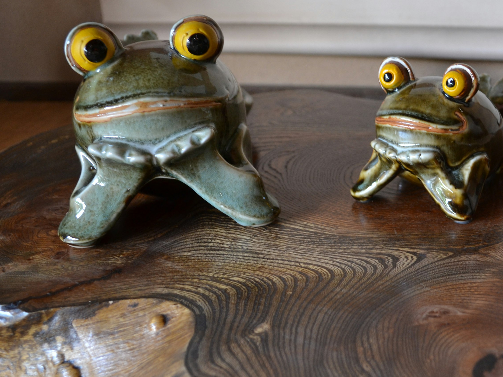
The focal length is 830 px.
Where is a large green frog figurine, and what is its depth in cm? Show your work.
Position in the image: (157, 126)
Opposite edges: (93, 22), (244, 225)
Span in the image = √((244 − 93)² + (225 − 22)²) = 253 px
Real span ≈ 13.5 cm
Depth = focal length × real span / span in the image = 830 × 13.5 / 253 = 44.3 cm
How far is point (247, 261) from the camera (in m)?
0.440
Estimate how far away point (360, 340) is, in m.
0.377
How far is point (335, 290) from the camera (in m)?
0.411
